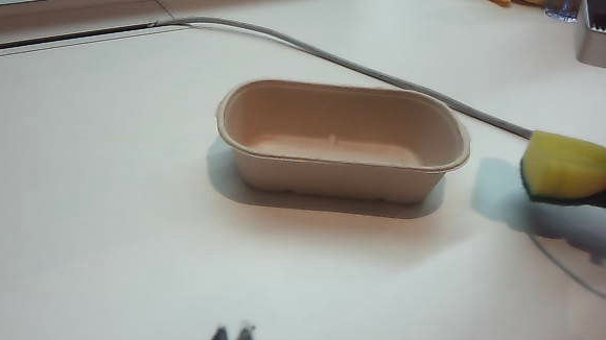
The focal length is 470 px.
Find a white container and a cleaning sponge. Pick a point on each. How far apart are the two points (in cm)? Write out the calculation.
White container: at (303, 138), depth ≈ 41.5 cm
Cleaning sponge: at (562, 168), depth ≈ 31.8 cm
Difference in the image plane ≈ 17.0 cm
Depth difference = 41.5 - 31.8 = 9.7 cm
Straight-line distance = √(difference in the image plane² + depth difference²) = √(17.0² + 9.7²) = 19.6 cm
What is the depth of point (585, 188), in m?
0.316
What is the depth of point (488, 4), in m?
0.743
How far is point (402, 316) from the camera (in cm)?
28.4
